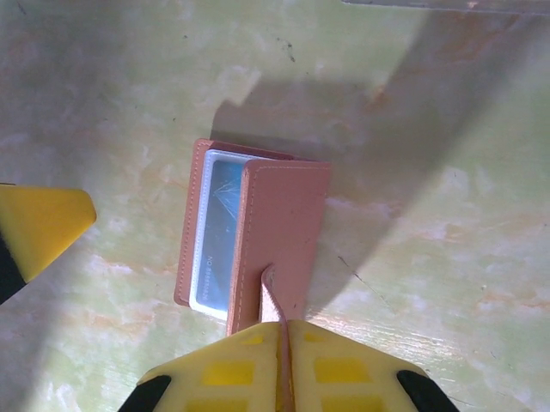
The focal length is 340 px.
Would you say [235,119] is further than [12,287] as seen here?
Yes

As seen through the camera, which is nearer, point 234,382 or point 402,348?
point 234,382

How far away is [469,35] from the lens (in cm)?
15.6

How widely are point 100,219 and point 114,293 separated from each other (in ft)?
0.175

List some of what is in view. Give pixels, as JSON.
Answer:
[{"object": "card holder", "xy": [284, 215]}]

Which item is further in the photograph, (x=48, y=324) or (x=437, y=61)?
(x=48, y=324)

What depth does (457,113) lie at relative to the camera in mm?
162

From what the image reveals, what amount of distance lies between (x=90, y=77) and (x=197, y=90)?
7.8cm

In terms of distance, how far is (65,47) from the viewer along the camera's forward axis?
0.714ft

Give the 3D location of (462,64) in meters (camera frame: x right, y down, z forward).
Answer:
(0.089, -0.068, 0.158)

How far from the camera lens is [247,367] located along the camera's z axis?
0.069 m

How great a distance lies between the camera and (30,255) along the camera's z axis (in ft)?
0.378

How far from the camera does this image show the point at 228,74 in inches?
7.50

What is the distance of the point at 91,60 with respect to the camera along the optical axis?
21.4 centimetres

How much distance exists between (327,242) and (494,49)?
0.404 ft

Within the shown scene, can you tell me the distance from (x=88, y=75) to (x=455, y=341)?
27.1 cm

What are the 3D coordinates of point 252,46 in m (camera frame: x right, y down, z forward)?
(-0.014, -0.089, 0.185)

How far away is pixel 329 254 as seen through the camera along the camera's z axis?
188 mm
